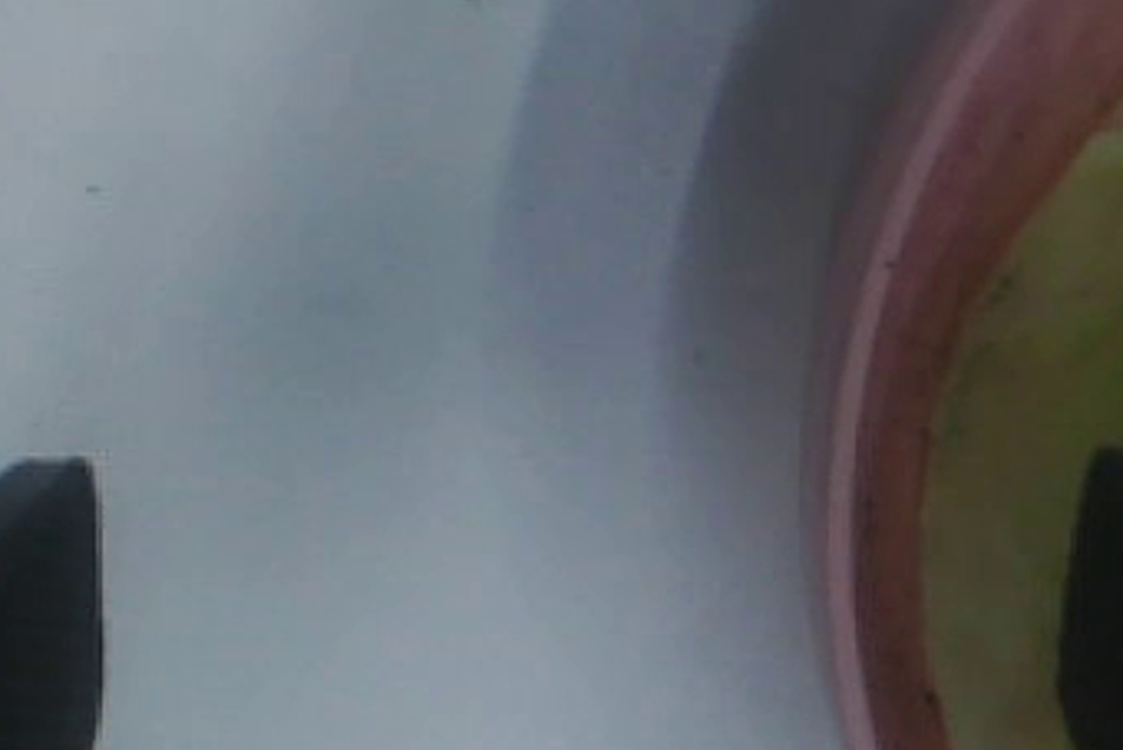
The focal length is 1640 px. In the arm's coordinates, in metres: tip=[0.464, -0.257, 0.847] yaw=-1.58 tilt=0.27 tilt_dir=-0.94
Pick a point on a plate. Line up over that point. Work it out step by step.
Plate: at (985, 113)
Where the gripper would land: (409, 242)
Error right in the image: about 0.072 m
Error up in the image: about 0.017 m
Image right, in the arm's axes = (cos(yaw), sin(yaw)) = (cos(-1.58), sin(-1.58)) = (-0.009, -1.000)
Image up, in the arm's axes = (-sin(yaw), cos(yaw)) = (1.000, -0.009)
Move = error right * image right + error up * image up = 0.072 * (-0.009, -1.000) + 0.017 * (1.000, -0.009) = (0.016, -0.072) m
Target = tip + move = (0.464, -0.257) + (0.016, -0.072) = (0.480, -0.329) m
Distance to move = sqrt(0.016^2 + (-0.072)^2) = 0.074 m
Lined up already (within 0.02 m)? 0.074 >= 0.02, so no
